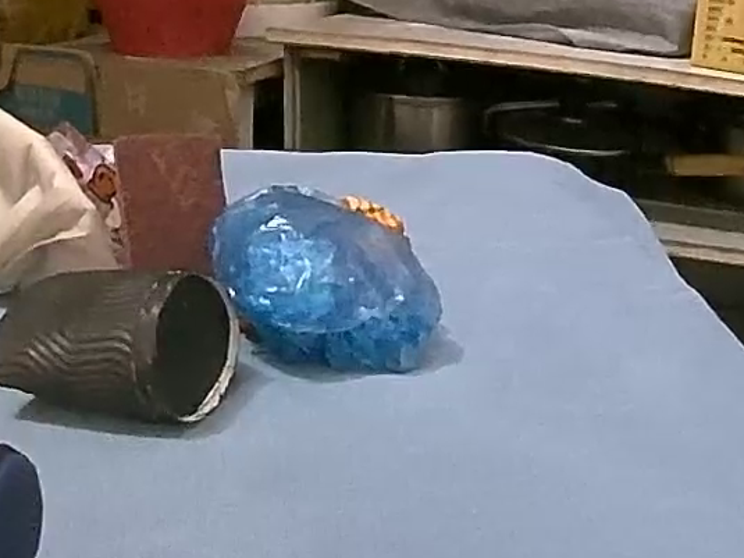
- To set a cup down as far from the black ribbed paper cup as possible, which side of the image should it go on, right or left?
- right
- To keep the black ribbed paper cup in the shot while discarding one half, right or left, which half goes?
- right
